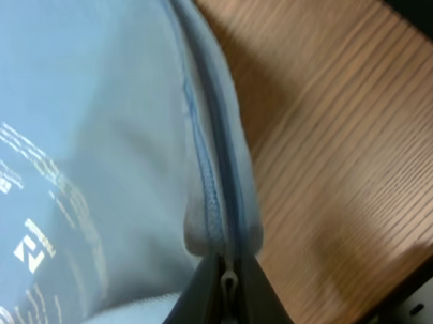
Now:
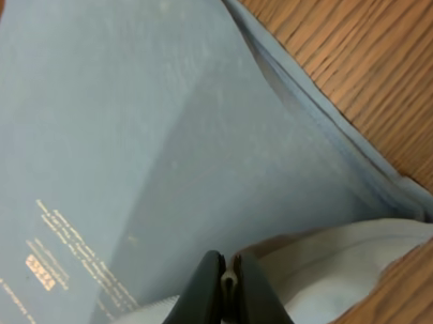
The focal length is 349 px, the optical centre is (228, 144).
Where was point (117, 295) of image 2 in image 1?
[68, 183]
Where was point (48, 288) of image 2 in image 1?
[5, 190]
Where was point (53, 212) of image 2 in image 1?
[2, 126]
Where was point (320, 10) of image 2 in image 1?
out of view
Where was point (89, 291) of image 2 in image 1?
[43, 185]
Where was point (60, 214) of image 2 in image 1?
[8, 126]
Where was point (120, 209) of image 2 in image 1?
[64, 114]
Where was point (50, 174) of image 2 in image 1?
out of view
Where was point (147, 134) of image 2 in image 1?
[80, 50]
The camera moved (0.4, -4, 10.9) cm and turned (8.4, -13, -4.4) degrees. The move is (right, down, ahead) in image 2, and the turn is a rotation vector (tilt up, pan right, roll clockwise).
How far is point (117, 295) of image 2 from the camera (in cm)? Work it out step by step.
Match in image 1: (68, 183)
Lens distortion: small
Corrected for the turn = (68, 183) rotated by (-8.4, 13, 4.4) degrees = (149, 222)
Shift in y = 222 - 295 = -73 px
Pixels from centre = 222 - 144 = 78 px
Depth = (focal length * move down - pixels from centre * move ahead) / shift = (349 * (-4) - 78 * 10.9) / (-73) = (-1396 - 850.2) / (-73) = -2246.2 / (-73) = 30.8 cm
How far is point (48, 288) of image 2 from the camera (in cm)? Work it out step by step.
Match in image 1: (5, 190)
Lens distortion: small
Corrected for the turn = (5, 190) rotated by (-8.4, 13, 4.4) degrees = (96, 222)
Shift in y = 222 - 288 = -66 px
Pixels from centre = 222 - 144 = 78 px
Depth = (focal length * move down - pixels from centre * move ahead) / shift = (349 * (-4) - 78 * 10.9) / (-66) = (-1396 - 850.2) / (-66) = -2246.2 / (-66) = 34.0 cm
